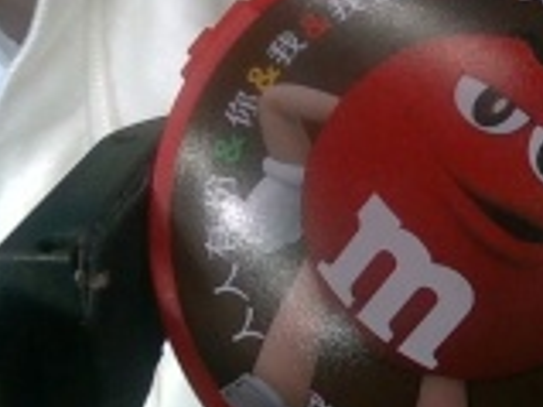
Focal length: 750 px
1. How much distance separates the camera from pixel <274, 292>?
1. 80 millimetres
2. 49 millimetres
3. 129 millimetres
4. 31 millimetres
1. 80 millimetres
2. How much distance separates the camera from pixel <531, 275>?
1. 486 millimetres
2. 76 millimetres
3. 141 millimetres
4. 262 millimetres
2. 76 millimetres
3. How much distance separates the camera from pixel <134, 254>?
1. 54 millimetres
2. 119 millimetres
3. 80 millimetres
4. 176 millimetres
3. 80 millimetres
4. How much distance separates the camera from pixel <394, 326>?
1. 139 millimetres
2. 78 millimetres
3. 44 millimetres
2. 78 millimetres
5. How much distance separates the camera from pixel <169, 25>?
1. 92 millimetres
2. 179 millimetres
2. 179 millimetres
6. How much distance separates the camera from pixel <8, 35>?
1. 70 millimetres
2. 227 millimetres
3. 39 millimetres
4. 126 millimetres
2. 227 millimetres
